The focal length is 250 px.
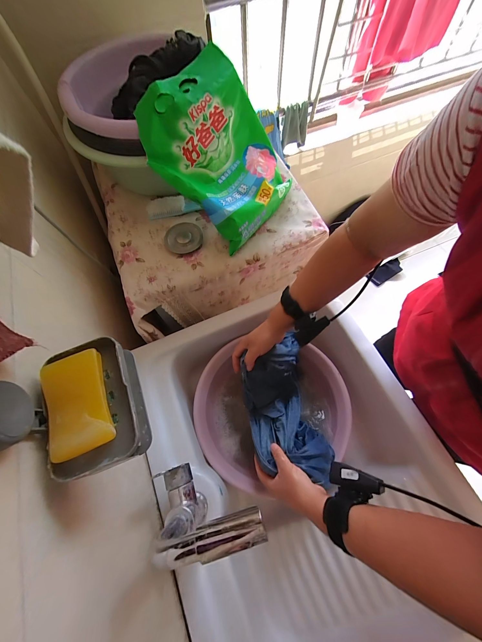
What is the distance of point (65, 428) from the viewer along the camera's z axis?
24.8 centimetres

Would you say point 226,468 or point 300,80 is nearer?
point 226,468

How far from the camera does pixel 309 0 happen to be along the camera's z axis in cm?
70.4

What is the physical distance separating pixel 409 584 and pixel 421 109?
1703 millimetres

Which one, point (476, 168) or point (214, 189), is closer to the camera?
point (476, 168)

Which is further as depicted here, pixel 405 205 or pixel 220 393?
pixel 220 393

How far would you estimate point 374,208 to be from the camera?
0.352 metres

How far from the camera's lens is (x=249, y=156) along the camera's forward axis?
50.9 centimetres

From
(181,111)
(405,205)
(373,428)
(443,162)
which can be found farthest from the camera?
(373,428)

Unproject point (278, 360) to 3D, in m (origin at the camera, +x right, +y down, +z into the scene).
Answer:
(0.080, 0.083, 0.520)

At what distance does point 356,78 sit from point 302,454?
1247mm

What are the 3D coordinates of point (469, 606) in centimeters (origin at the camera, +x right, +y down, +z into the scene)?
(20.8, 25.9, 22.5)

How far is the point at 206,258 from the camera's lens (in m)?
0.513

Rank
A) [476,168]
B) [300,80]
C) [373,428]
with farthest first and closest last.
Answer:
[300,80], [373,428], [476,168]

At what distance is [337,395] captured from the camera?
0.591 metres

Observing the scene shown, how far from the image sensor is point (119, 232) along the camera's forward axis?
552mm

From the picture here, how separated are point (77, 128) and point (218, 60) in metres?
0.301

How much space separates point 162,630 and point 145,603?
0.059 m

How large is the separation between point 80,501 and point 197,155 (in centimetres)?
56.4

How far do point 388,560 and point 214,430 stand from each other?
400 millimetres

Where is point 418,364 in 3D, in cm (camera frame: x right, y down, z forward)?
(31.5, 7.8, 43.8)

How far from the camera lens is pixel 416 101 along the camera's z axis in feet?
3.665

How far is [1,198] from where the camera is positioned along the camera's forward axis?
172 mm
